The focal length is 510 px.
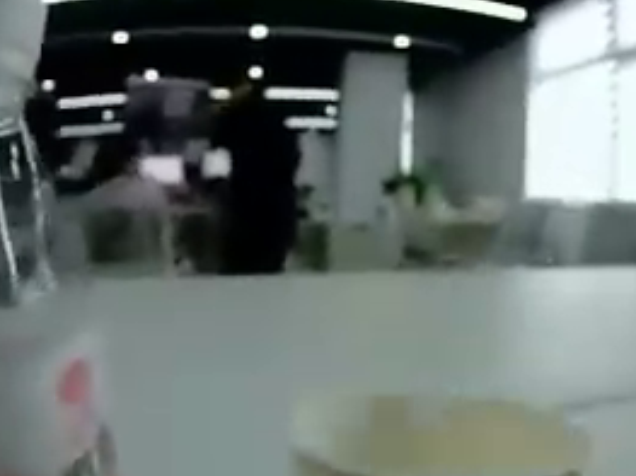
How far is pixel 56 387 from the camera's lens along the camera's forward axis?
0.08 meters

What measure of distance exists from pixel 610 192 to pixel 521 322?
3241mm

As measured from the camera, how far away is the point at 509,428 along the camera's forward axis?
0.10 m

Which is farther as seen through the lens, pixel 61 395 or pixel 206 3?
pixel 206 3

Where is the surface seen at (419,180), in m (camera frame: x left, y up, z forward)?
(-0.646, 0.380, 3.268)

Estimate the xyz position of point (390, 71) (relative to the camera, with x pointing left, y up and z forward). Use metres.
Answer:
(-0.749, 1.888, 5.553)

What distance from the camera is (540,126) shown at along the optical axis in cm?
403.9

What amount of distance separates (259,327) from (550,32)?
14.296 ft

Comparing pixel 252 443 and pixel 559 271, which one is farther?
pixel 559 271

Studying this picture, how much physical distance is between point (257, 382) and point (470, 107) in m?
5.49

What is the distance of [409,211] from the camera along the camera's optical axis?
3.21 meters

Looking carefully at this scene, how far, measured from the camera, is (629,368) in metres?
0.35

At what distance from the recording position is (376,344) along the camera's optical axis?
0.46m

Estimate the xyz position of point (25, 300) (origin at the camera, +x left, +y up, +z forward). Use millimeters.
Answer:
(50, -9, 77)

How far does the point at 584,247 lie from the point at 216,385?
2.23 m

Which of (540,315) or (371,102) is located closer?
(540,315)

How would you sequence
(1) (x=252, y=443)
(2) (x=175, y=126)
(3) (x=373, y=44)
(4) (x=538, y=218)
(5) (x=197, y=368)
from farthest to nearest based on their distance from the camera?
(3) (x=373, y=44)
(2) (x=175, y=126)
(4) (x=538, y=218)
(5) (x=197, y=368)
(1) (x=252, y=443)

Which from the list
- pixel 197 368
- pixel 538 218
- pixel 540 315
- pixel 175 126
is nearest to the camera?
pixel 197 368

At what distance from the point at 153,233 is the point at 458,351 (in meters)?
1.96

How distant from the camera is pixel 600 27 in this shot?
10.616ft

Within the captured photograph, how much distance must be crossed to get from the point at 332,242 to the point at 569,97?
2.34 m

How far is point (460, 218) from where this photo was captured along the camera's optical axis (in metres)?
3.04

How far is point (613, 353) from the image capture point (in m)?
0.39
